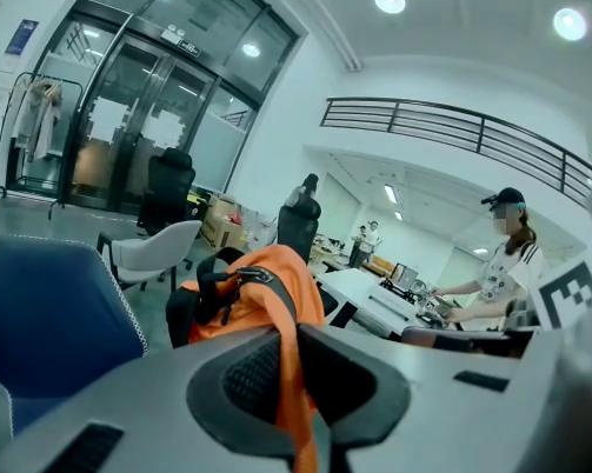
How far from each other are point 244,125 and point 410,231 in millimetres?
5914

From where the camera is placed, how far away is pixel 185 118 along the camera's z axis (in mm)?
2153

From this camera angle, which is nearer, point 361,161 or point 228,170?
point 228,170

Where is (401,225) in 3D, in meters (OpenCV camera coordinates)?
(3.758, -0.400, 5.823)

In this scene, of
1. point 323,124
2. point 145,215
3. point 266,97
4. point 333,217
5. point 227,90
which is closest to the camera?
point 145,215

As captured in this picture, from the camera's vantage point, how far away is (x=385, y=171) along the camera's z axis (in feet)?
12.024

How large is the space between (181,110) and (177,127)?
0.283m

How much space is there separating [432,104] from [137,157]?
4.756m

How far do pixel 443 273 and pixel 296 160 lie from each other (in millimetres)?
6029

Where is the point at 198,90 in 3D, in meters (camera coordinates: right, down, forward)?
(-1.488, -2.272, 2.071)

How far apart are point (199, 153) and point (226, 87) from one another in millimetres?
1231

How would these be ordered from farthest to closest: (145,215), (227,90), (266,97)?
1. (266,97)
2. (227,90)
3. (145,215)

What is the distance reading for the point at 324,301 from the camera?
4.369ft

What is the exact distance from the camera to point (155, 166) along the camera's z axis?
1.382m

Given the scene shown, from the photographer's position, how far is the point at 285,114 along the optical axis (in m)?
3.009

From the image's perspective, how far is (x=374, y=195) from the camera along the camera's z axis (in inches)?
217.11

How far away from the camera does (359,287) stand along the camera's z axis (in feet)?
3.183

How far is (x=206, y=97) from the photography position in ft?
7.244

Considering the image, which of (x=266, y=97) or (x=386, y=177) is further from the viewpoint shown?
(x=386, y=177)

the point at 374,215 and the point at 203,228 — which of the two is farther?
the point at 374,215

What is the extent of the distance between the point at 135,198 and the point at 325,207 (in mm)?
4604

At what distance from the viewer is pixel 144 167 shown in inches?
79.56

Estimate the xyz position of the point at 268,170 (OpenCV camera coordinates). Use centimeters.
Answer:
(-51.4, -127.7, 327.1)
